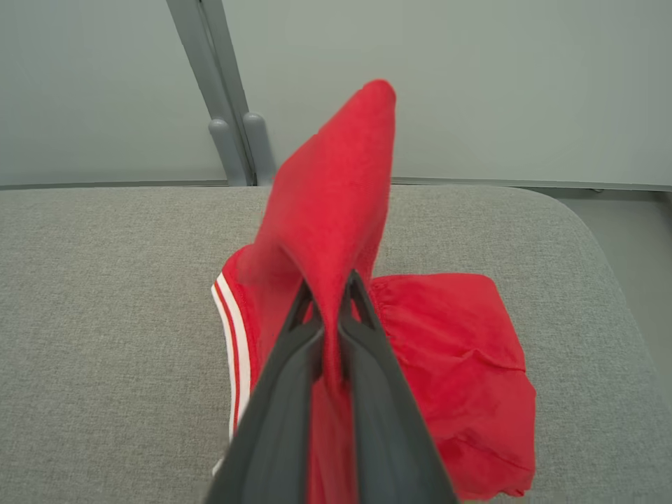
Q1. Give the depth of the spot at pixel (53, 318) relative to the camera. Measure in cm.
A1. ~26.7 centimeters

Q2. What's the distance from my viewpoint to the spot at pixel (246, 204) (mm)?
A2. ~340 millimeters

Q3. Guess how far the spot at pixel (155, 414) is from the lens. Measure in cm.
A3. ~23.8 centimeters

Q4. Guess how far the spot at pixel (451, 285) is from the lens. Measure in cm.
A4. ~26.4 centimeters

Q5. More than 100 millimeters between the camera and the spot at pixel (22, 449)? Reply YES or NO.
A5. YES

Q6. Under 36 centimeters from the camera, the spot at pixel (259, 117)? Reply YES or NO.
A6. NO

